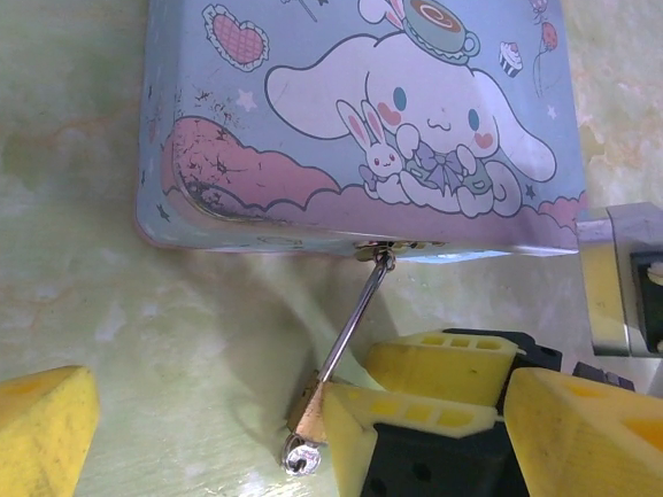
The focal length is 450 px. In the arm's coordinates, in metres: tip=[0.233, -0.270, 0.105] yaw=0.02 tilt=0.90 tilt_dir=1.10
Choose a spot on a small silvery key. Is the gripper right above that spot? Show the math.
Small silvery key: pixel (305, 457)
Spot straight below the gripper: (180, 349)
Gap right in the image ≈ 0.055 m
Gap up in the image ≈ -0.043 m
Image right, in the arm's axes = (cos(yaw), sin(yaw)) = (cos(0.02), sin(0.02)) = (1.000, 0.020)
Image up, in the arm's axes = (-sin(yaw), cos(yaw)) = (-0.020, 1.000)
Move = gap right × image right + gap up × image up = 0.055 × (1.000, 0.020) + (-0.043) × (-0.020, 1.000) = (0.056, -0.042) m
New position = tip + move = (0.233, -0.270) + (0.056, -0.042) = (0.289, -0.312) m
Distance to move = √(0.056² + (-0.042)²) = 0.070 m
Lined up (within 0.02 m)? 0.070 ≥ 0.02, so no
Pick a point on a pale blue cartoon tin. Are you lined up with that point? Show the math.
Pale blue cartoon tin: pixel (387, 95)
Spot straight below the gripper: (180, 349)
Gap right in the image ≈ 0.039 m
Gap up in the image ≈ 0.080 m
Image right, in the arm's axes = (cos(yaw), sin(yaw)) = (cos(0.02), sin(0.02)) = (1.000, 0.020)
Image up, in the arm's axes = (-sin(yaw), cos(yaw)) = (-0.020, 1.000)
Move = gap right × image right + gap up × image up = 0.039 × (1.000, 0.020) + 0.080 × (-0.020, 1.000) = (0.037, 0.081) m
New position = tip + move = (0.233, -0.270) + (0.037, 0.081) = (0.270, -0.189) m
Distance to move = √(0.037² + 0.081²) = 0.089 m
Lined up (within 0.02 m)? 0.089 ≥ 0.02, so no
